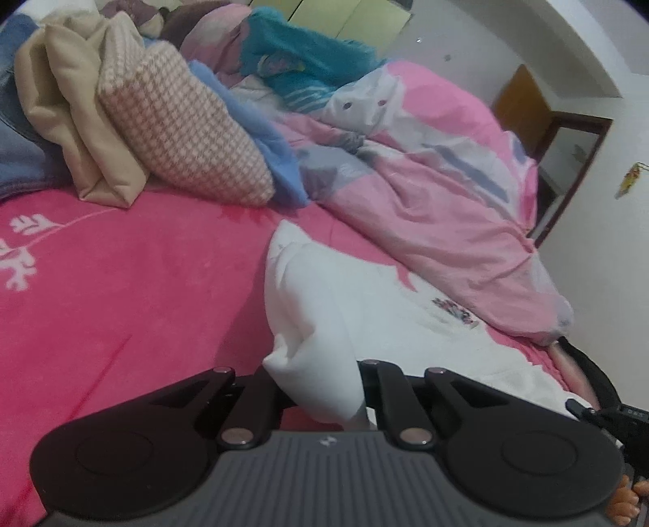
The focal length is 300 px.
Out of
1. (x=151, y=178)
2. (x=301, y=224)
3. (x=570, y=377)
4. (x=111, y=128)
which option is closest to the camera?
(x=111, y=128)

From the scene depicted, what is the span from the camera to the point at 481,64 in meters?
1.911

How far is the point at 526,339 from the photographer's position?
609mm

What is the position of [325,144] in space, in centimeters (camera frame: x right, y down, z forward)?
(-0.1, -31.5, 66.0)

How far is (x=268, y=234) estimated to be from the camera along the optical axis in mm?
386

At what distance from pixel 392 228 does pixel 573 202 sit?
206.8cm

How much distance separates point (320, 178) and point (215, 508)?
57.3cm

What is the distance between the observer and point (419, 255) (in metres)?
0.537

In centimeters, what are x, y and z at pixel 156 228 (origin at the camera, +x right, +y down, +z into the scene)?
(-16.8, -5.0, 26.5)

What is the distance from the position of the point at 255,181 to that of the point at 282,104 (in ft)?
1.363

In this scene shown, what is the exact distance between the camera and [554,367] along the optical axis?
602mm

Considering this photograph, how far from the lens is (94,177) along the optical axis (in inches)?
9.07

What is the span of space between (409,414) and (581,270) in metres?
2.078

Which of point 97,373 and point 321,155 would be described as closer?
point 97,373

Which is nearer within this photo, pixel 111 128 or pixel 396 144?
pixel 111 128

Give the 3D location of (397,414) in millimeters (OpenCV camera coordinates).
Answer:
(18, 35, 70)

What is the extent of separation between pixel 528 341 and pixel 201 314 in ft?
2.369

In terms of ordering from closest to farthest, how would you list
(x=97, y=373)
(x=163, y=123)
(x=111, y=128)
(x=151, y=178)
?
(x=97, y=373), (x=111, y=128), (x=163, y=123), (x=151, y=178)

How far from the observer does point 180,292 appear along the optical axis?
8.50 inches

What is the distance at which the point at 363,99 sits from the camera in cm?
64.4

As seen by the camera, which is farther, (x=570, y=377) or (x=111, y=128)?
(x=570, y=377)

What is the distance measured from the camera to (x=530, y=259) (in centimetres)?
60.4

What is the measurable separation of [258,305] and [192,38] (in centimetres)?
92.8
